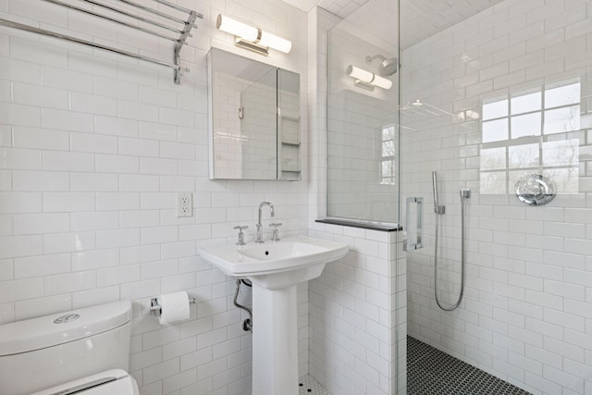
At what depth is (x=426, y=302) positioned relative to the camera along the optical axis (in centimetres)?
175

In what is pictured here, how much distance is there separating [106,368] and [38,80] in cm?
122

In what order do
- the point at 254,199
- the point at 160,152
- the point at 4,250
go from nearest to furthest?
1. the point at 4,250
2. the point at 160,152
3. the point at 254,199

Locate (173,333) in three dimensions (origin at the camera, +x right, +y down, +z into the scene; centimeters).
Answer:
(-65, 72, 148)

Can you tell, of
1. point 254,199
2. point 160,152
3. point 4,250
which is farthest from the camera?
point 254,199

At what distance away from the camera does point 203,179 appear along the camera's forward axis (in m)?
1.57

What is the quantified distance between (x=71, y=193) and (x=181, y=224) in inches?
19.2

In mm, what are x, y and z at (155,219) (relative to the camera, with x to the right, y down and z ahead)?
(-717, 114, 1425)

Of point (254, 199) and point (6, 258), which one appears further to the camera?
point (254, 199)

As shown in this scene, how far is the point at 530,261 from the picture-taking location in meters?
1.65

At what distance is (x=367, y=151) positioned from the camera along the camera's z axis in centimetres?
182

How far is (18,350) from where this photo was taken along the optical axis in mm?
988

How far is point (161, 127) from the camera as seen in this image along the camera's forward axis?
1.44m

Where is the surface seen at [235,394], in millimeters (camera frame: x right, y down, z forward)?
(-365, 1188, 1679)

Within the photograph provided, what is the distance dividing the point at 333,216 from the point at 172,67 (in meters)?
1.31

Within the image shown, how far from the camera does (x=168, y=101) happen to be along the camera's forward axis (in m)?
1.46

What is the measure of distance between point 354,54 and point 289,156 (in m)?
0.84

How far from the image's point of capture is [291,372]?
146cm

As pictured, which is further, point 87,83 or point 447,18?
point 447,18

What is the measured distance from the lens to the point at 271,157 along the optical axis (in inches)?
69.8

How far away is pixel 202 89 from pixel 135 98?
35cm

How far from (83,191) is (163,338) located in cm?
82

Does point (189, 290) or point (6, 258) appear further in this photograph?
point (189, 290)
